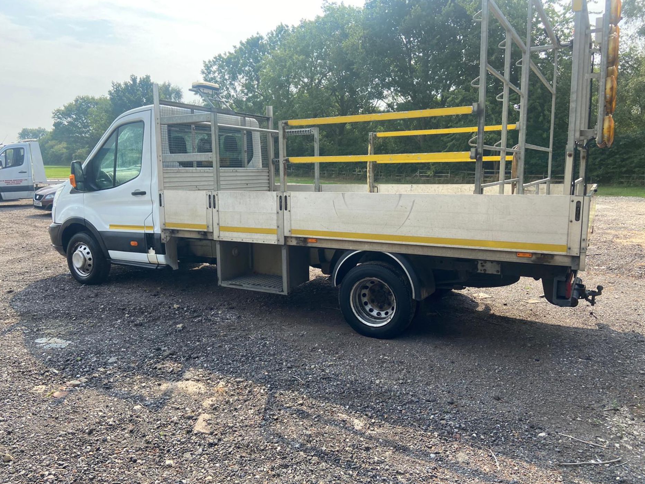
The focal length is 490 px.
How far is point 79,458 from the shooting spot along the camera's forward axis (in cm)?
304

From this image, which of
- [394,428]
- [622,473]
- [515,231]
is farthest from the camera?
[515,231]

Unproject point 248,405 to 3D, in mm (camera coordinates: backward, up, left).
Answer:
(-3713, -1233, 558)

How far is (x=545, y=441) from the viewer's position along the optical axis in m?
3.20

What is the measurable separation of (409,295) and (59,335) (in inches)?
145

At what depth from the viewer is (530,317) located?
5.73 meters

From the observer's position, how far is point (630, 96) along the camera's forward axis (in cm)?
2926

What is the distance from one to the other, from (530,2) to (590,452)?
3994 mm

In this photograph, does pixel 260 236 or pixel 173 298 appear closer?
pixel 260 236

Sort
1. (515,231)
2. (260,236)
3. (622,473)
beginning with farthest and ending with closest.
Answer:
(260,236) → (515,231) → (622,473)

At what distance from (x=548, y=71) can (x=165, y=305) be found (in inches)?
771

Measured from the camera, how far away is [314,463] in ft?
9.81

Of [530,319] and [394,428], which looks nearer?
[394,428]

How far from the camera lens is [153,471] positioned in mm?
2918

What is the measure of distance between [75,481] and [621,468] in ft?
10.5

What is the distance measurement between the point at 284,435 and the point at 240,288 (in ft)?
10.7

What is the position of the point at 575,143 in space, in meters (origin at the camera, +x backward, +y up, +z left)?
(-4.36, 0.87, -2.24)

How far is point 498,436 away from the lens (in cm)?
326

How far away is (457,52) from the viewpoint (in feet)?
98.6

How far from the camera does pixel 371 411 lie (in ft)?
11.8

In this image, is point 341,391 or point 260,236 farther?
point 260,236

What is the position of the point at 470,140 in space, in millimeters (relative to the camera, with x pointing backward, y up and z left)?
(-5908, 1213, -1777)

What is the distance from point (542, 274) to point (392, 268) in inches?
53.0
